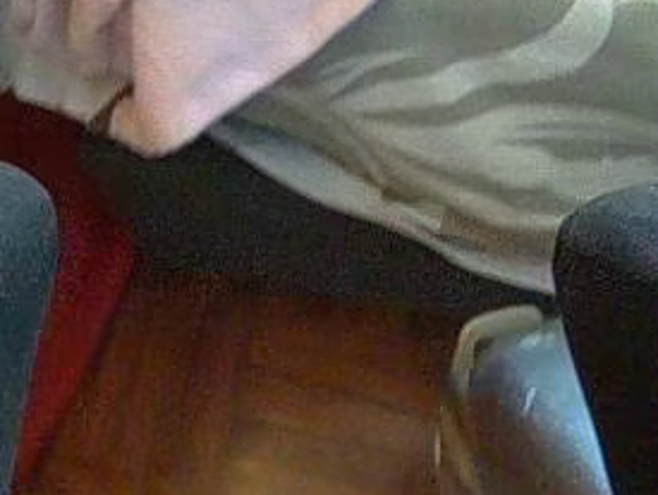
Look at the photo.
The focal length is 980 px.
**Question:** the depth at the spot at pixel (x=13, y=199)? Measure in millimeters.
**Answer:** 93

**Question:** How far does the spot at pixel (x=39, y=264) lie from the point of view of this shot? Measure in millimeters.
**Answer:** 94

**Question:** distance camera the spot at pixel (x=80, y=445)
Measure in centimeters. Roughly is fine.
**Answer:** 65

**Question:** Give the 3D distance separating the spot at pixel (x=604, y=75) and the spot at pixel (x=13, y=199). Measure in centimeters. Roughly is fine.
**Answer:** 26

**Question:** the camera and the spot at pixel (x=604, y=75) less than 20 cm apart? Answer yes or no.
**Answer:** No

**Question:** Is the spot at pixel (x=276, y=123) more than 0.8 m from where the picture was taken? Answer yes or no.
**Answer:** No

